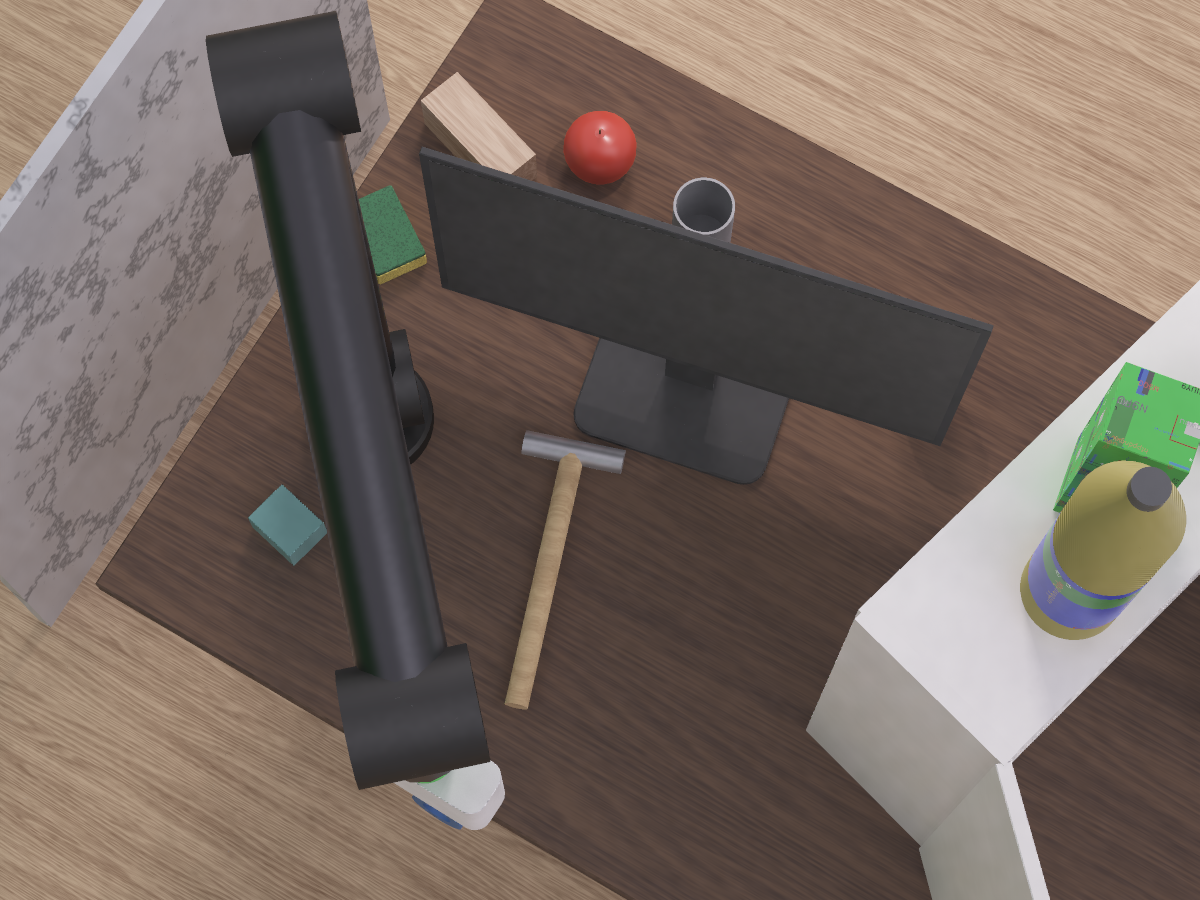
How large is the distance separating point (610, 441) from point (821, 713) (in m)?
0.40

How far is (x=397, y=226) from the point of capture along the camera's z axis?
2658 millimetres

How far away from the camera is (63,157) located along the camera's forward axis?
2.49m

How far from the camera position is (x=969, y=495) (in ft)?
8.52

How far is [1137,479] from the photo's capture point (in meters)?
1.75

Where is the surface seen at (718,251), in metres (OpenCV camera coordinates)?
(0.110, -0.185, 2.222)

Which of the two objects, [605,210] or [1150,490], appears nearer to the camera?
[1150,490]

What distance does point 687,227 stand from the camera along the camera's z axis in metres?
2.58

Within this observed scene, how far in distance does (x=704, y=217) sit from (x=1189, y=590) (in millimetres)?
672

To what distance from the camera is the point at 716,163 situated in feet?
8.91

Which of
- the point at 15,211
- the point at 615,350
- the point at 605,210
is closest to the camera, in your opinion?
the point at 605,210

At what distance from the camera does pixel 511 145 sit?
265.6 cm

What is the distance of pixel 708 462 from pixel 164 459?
0.99m

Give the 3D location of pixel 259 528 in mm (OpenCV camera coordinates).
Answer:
(-363, 84, 2545)

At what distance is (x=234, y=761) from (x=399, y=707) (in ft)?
4.20

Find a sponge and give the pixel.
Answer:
(390, 235)

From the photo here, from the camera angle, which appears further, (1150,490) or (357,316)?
(357,316)

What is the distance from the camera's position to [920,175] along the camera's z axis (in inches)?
134.06
